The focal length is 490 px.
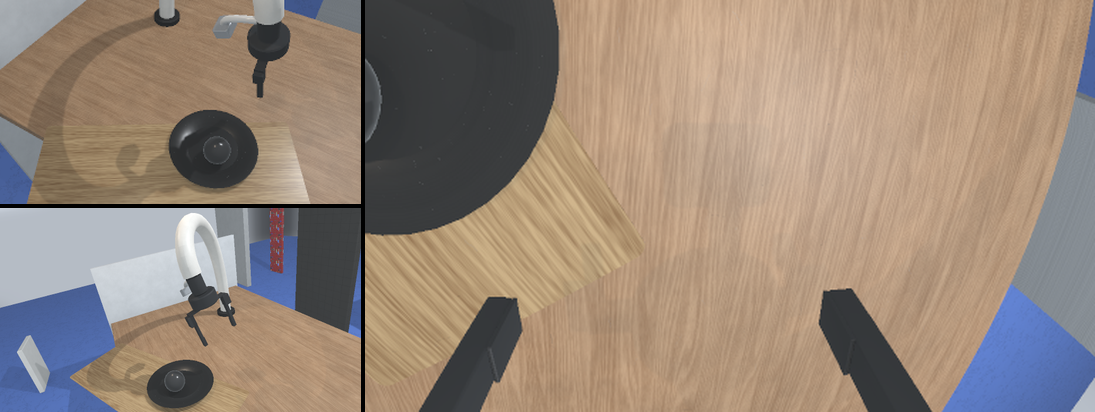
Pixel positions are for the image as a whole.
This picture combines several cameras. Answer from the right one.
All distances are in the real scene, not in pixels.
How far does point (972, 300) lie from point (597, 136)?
48.6 cm

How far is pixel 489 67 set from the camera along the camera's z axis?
0.238 metres

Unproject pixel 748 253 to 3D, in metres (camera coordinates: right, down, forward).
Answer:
(0.014, 0.037, 0.373)

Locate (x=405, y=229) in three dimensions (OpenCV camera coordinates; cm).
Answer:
(-19.9, 1.8, 25.3)

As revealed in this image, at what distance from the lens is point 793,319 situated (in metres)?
0.429

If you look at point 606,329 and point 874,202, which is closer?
point 606,329

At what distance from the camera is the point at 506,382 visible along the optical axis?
1.162 ft

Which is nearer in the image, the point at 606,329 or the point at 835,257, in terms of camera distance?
the point at 606,329

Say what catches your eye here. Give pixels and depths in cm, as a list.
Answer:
- plate [420,29]: 21.4 cm

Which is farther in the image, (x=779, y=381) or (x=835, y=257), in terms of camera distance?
(x=779, y=381)

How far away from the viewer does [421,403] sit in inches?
13.21

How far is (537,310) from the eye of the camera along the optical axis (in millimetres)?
331

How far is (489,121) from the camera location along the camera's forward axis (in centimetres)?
24.8

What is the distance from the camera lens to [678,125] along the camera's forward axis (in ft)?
0.997

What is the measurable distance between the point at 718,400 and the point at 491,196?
301 millimetres

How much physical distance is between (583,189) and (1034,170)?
0.474 meters

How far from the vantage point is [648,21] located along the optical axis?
266 millimetres

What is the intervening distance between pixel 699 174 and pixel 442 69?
0.177m
